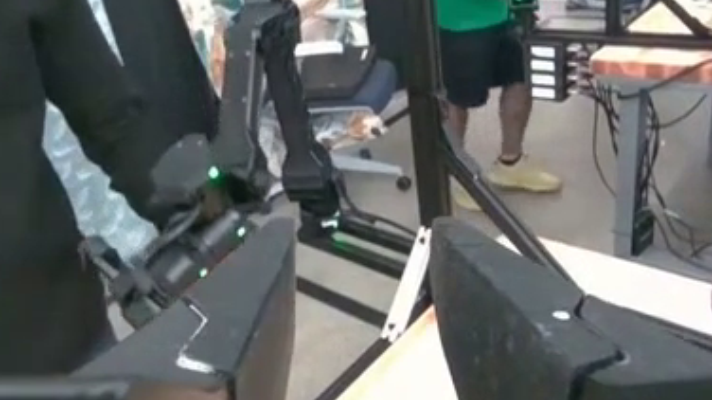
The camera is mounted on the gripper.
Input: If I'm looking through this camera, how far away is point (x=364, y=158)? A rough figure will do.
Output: 3.1 m
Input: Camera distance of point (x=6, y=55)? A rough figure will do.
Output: 0.6 m
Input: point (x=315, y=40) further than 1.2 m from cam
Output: yes
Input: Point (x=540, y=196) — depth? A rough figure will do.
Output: 2.6 m
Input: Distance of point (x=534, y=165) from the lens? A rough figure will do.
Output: 2.8 m
